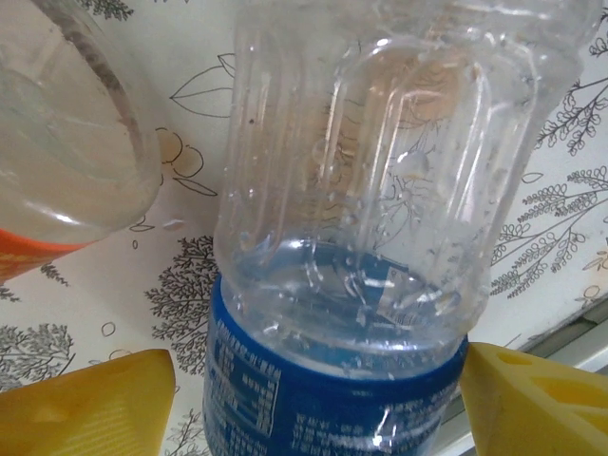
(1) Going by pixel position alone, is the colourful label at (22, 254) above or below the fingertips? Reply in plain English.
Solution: In the picture, the colourful label at (22, 254) is above the fingertips.
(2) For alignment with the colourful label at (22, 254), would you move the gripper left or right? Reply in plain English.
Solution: For alignment with the colourful label at (22, 254), the direction of travel is left.
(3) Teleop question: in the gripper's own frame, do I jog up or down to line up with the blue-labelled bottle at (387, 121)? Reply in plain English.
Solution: In the gripper's own frame, pointing straight at the blue-labelled bottle at (387, 121) requires the gripper to move up.
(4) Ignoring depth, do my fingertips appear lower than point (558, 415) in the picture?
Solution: No.
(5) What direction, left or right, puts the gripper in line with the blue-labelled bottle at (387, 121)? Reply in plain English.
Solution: In the photo, the blue-labelled bottle at (387, 121) is found to the right of the gripper.
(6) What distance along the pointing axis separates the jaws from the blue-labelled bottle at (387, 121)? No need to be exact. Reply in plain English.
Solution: The remaining forward travel before the fingers are even with the blue-labelled bottle at (387, 121) is 4 centimeters.
